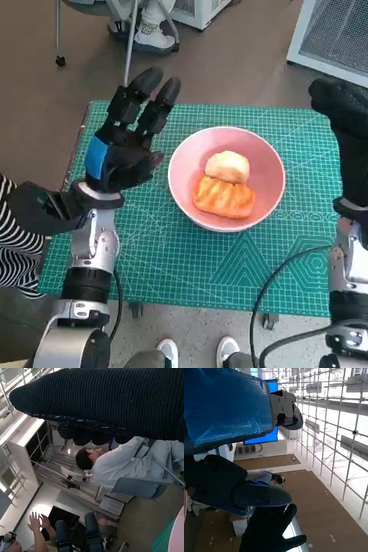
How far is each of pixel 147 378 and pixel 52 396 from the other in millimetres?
43

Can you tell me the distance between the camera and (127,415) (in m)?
0.066

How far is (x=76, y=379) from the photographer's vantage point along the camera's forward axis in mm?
69

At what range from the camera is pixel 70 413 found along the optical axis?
0.241ft

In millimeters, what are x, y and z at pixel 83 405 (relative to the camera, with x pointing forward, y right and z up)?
(70, -4, 25)

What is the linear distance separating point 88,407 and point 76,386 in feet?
0.036

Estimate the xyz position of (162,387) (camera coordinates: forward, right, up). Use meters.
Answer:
(0.059, 0.026, 0.027)

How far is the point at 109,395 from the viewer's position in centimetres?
6.6

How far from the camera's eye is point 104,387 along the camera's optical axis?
66mm

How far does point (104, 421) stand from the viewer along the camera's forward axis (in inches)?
2.79

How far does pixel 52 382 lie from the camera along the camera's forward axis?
0.073 meters

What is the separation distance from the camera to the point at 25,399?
0.259ft

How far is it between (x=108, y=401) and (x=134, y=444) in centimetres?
95.4

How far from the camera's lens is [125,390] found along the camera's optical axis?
0.064 meters

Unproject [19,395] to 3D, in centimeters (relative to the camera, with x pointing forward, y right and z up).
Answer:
(8.0, -3.9, 3.5)

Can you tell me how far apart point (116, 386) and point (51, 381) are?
0.032m
